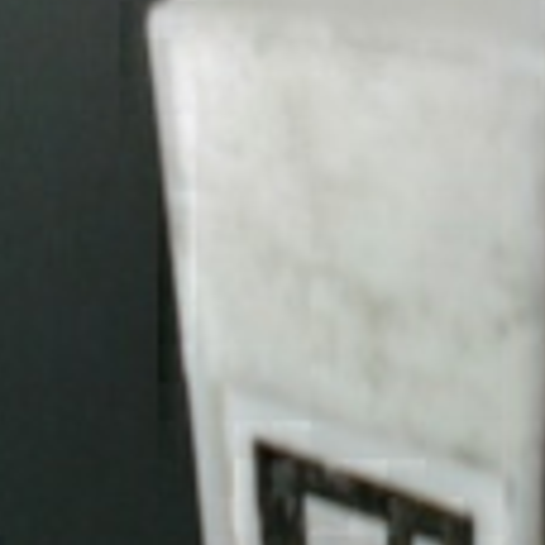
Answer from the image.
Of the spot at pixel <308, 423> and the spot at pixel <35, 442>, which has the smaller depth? The spot at pixel <308, 423>
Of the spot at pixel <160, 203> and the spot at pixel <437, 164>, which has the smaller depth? The spot at pixel <437, 164>
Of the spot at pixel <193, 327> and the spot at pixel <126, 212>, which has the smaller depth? The spot at pixel <193, 327>
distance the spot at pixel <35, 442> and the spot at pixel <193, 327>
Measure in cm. 7.5 cm
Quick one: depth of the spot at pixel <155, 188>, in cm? 10.3 cm
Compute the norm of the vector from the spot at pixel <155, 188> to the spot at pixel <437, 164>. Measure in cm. 6.1 cm
